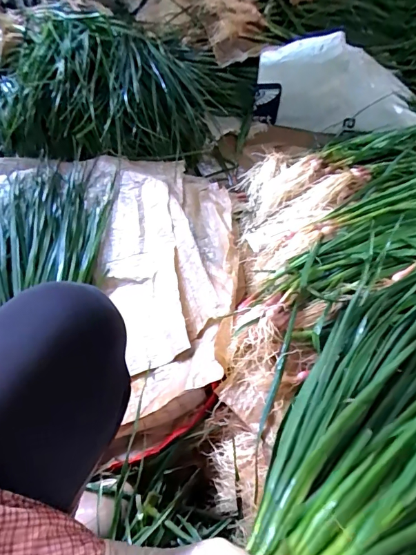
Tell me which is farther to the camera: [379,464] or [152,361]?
[152,361]

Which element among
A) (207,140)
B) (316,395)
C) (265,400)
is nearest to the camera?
(316,395)

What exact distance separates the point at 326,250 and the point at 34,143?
28.53 inches

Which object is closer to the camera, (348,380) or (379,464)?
(379,464)

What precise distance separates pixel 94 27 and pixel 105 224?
1.672ft

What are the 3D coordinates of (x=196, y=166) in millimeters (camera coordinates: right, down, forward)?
(-30, -295, 1095)

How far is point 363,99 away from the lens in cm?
114.0

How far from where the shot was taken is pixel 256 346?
53.2cm

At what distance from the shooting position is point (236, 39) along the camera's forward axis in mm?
1194

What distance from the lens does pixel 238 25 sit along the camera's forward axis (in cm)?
118.4

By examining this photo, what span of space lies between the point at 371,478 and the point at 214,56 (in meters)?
1.126

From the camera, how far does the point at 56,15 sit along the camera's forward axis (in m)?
1.040

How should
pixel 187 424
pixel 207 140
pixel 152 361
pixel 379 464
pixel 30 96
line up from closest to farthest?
pixel 379 464
pixel 187 424
pixel 152 361
pixel 30 96
pixel 207 140

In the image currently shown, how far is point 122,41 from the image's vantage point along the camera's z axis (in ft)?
3.289

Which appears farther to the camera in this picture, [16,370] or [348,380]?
[348,380]

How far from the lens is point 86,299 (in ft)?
1.147

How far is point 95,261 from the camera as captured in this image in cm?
80.2

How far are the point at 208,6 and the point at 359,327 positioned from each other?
1.103 meters

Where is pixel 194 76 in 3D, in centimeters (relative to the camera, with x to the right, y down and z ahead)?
(-3.9, -56.0, 116.5)

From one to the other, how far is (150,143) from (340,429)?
0.785 metres

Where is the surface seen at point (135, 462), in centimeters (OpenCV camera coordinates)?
(-10.8, 27.4, 58.9)

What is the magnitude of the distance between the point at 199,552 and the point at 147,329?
38.7 centimetres

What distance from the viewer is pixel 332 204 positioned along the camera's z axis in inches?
28.35
